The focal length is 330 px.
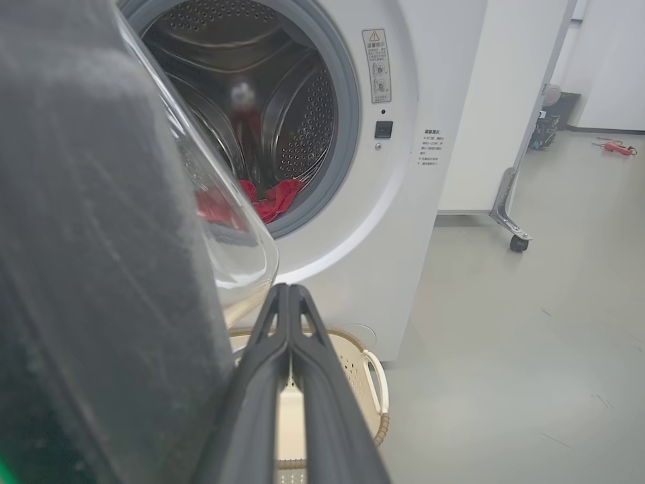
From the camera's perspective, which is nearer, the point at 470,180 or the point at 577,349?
the point at 577,349

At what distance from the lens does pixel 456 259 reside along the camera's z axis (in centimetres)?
110.0

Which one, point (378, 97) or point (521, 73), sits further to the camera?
point (521, 73)

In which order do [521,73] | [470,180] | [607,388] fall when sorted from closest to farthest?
[607,388] → [521,73] → [470,180]

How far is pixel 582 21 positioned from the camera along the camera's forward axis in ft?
9.142

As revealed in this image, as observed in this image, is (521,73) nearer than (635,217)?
Yes

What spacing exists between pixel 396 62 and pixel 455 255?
0.838 m

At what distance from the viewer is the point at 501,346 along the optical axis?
77.7 cm

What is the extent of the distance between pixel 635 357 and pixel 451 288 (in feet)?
1.360

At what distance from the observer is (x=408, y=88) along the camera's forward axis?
41.7cm

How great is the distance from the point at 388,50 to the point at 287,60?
0.343m

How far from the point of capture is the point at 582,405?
2.158 feet

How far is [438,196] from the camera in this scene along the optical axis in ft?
1.598

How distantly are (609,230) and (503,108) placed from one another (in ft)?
2.394

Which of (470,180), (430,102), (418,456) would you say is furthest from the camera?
(470,180)

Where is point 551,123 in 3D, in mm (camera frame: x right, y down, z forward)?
(1503, -778, 2335)

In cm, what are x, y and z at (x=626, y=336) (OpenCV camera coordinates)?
(73.9, 23.0, 84.4)

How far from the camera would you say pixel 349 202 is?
0.484 meters

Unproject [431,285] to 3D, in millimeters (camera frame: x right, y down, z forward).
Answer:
(307, 126, 967)

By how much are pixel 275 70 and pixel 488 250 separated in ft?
2.956

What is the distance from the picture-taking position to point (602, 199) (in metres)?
1.680

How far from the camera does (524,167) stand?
2.024 meters

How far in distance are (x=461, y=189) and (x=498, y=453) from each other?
0.870 metres
